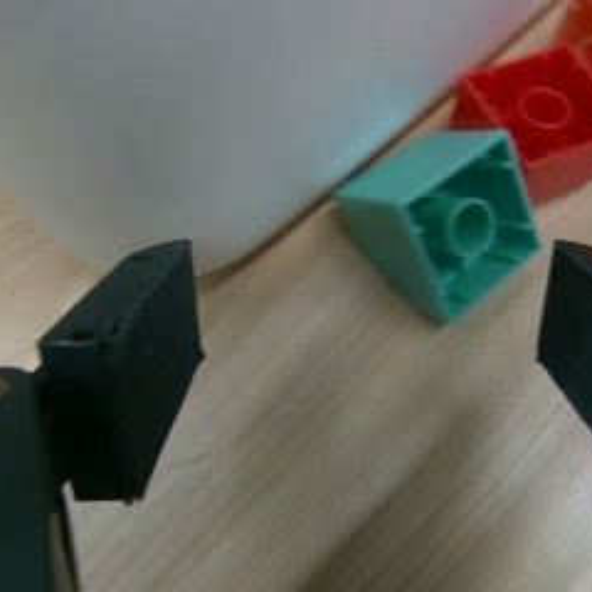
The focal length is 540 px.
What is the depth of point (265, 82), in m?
0.087
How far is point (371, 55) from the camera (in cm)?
10.5
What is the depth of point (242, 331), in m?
0.129
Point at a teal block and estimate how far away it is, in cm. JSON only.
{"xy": [437, 213], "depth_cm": 11.7}
